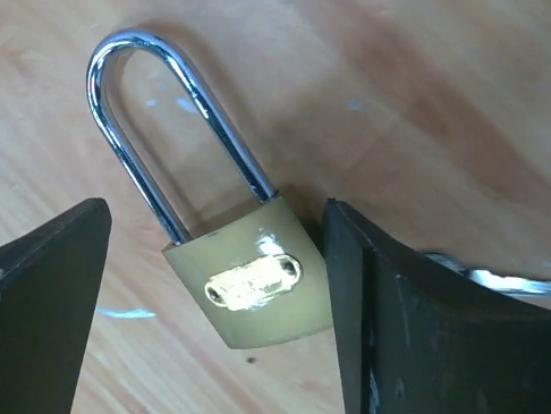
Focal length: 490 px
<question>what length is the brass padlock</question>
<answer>11.8 cm</answer>
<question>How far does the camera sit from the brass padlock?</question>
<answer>15.5 cm</answer>
